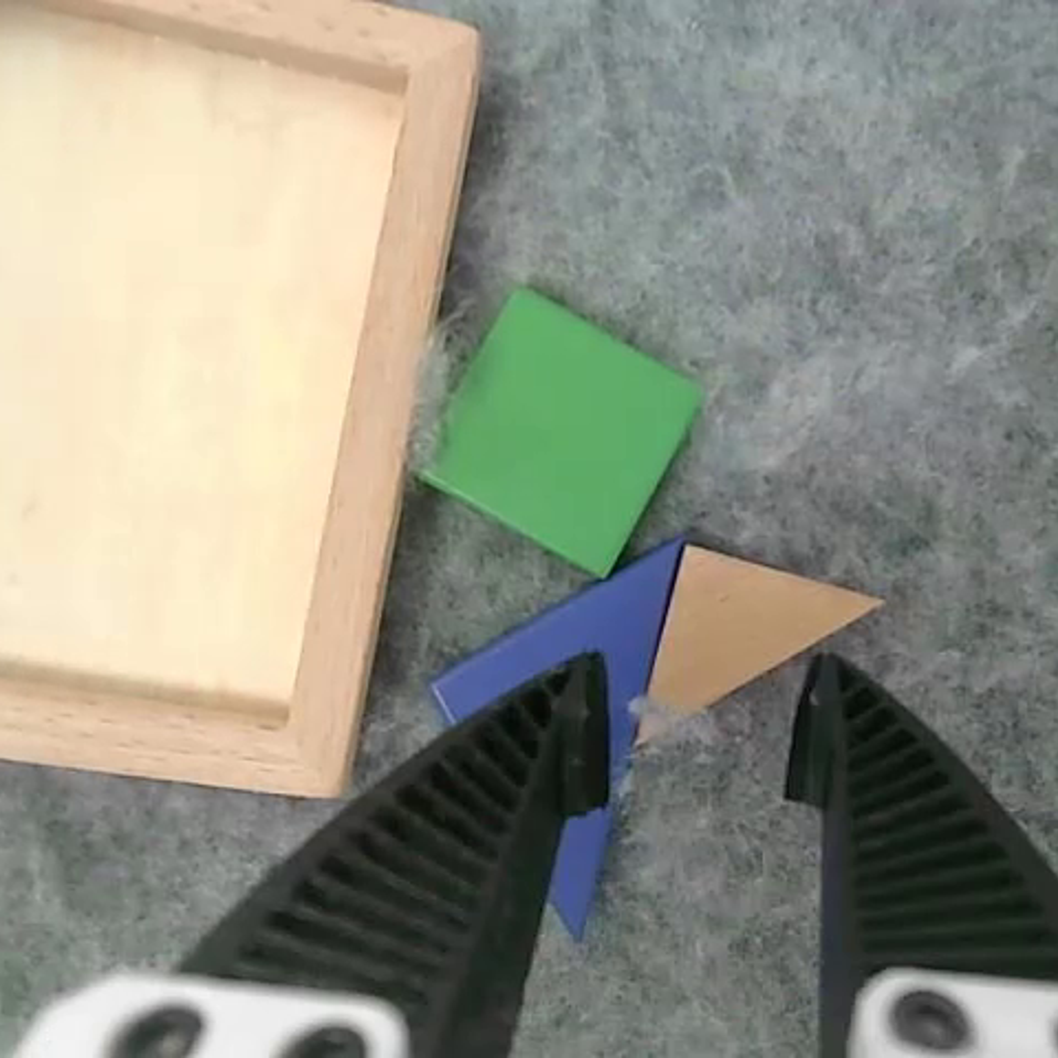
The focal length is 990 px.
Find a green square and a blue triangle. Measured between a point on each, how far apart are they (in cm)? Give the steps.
Green square: at (565, 424), depth ≈ 16.3 cm
Blue triangle: at (616, 618), depth ≈ 16.2 cm
Gap in the image plane ≈ 3.3 cm
Depth gap = 16.3 − 16.2 = 0.1 cm
Straight-line distance = √(gap in the image plane² + depth gap²) = √(3.3² + 0.1²) = 3.3 cm
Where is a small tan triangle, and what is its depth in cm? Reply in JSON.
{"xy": [741, 618], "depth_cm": 16.5}
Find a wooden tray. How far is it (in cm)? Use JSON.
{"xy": [203, 188], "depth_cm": 16.2}
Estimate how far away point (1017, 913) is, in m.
0.088
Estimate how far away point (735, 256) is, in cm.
17.2
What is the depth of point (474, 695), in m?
0.159
